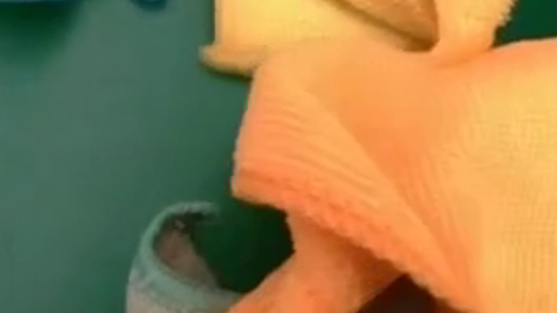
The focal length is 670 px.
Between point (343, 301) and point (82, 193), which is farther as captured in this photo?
point (82, 193)

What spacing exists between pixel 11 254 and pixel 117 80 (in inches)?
1.67

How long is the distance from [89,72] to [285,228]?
54 millimetres

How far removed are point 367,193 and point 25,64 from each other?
9.2 cm

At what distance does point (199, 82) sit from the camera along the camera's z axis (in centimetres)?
16.1

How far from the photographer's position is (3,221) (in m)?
0.15

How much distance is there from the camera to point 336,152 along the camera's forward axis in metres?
0.10

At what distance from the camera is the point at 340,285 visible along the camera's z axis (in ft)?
0.32

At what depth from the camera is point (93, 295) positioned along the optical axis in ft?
0.48

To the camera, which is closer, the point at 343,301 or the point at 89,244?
the point at 343,301

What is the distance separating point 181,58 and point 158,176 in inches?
1.13

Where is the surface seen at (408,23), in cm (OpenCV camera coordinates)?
(3.1, -3.2, 15.9)

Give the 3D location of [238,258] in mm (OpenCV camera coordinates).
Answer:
(-8, 23, 153)

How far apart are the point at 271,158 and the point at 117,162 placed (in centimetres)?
6.2

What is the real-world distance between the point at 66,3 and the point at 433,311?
0.362 feet

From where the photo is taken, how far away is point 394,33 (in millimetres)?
162

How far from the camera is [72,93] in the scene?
157 mm

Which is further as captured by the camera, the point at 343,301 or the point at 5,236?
the point at 5,236

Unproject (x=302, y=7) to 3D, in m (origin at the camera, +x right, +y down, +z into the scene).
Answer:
(0.006, -0.034, 0.158)

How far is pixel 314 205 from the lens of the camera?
95 millimetres

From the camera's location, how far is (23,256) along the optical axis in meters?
0.15
